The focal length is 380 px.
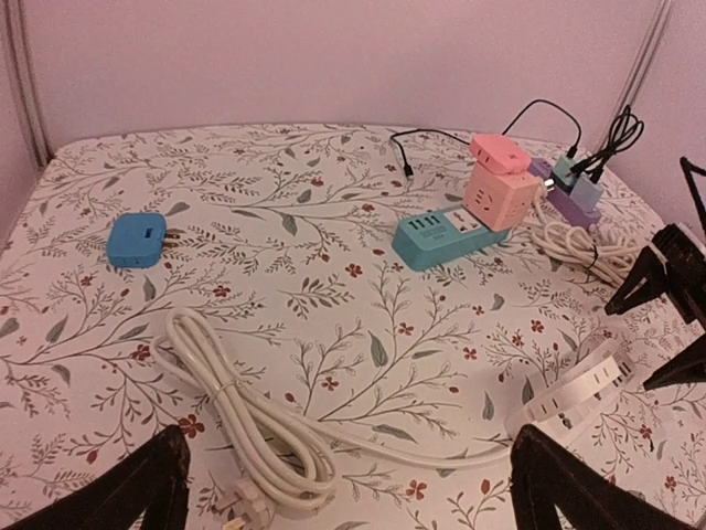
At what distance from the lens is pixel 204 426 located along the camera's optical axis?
0.772 feet

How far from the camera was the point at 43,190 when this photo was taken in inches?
14.87

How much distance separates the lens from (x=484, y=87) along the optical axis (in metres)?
0.614

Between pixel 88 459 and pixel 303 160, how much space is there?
426 mm

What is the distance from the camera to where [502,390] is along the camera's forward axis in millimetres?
294

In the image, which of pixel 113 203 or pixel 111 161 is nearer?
pixel 113 203

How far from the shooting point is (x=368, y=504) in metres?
0.216

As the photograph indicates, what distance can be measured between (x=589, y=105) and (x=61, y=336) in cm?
101.0

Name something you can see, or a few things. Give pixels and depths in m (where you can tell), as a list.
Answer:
- bundled white cord [237, 414]
- table [332, 221]: 0.416 m

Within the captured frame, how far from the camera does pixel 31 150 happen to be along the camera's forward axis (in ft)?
1.389

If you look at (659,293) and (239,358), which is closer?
(239,358)

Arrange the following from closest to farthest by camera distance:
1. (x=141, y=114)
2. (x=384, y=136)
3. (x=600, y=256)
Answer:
(x=600, y=256) < (x=141, y=114) < (x=384, y=136)

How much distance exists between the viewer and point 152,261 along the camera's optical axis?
12.80 inches

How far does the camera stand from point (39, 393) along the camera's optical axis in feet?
0.706

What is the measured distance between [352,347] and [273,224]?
0.543 feet

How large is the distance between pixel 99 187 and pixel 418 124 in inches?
20.69

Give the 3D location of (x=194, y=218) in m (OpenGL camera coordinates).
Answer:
(-0.168, 0.045, -0.384)

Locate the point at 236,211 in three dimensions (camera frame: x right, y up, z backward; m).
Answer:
(-0.125, 0.054, -0.403)
